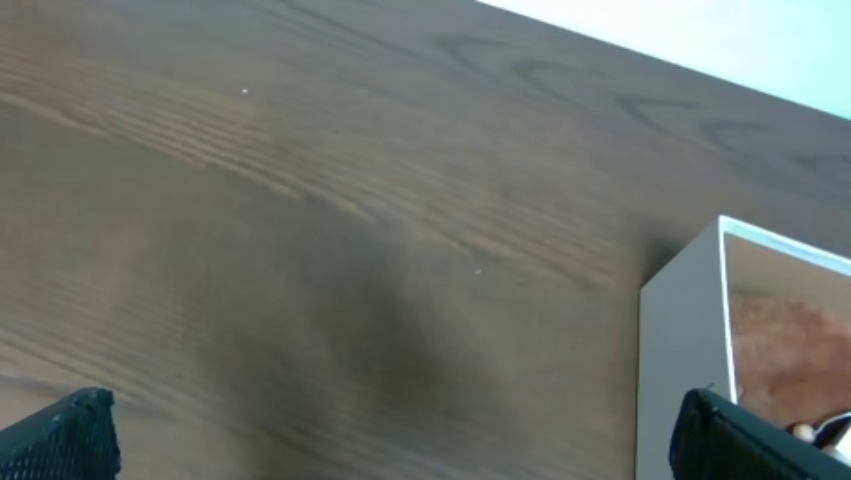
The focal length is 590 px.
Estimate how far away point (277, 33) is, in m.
0.566
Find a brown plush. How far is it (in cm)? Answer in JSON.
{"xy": [803, 355], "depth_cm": 35.1}
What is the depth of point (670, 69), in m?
0.649
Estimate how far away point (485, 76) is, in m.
0.582
